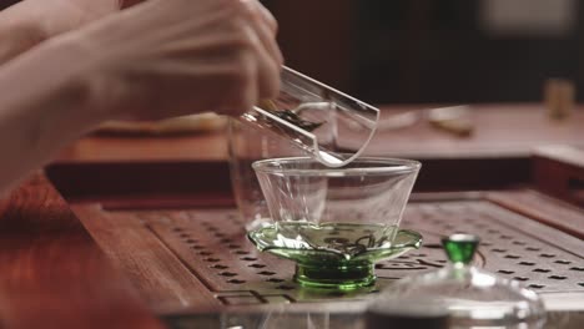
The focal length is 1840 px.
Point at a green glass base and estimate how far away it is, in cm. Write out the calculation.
Location: (336, 277)
Opposite edges: (295, 277), (374, 276)
Span in pixels = √((374 − 295)² + (277 − 276)²) = 79 px
True span ≈ 4.6 cm
Distance from the camera = focal length × true span / span in pixels = 1840 × 4.6 / 79 = 107.1 cm
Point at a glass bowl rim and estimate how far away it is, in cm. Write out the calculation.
Location: (338, 171)
Opposite edges: (252, 166), (421, 166)
Span in pixels = 421 − 252 = 169 px
True span ≈ 10.1 cm
Distance from the camera = focal length × true span / span in pixels = 1840 × 10.1 / 169 = 110.0 cm
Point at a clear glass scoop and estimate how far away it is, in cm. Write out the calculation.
Location: (317, 119)
Opposite edges: (262, 101), (371, 137)
Span in pixels = √((371 − 262)² + (137 − 101)²) = 115 px
True span ≈ 7.2 cm
Distance from the camera = focal length × true span / span in pixels = 1840 × 7.2 / 115 = 115.2 cm
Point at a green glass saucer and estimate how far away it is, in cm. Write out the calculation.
Location: (335, 251)
Opposite edges: (257, 248), (418, 247)
Span in pixels = √((418 − 257)² + (248 − 247)²) = 161 px
True span ≈ 9.3 cm
Distance from the camera = focal length × true span / span in pixels = 1840 × 9.3 / 161 = 106.3 cm
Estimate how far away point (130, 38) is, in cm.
96.6
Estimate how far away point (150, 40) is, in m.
0.970
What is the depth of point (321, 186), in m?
1.088
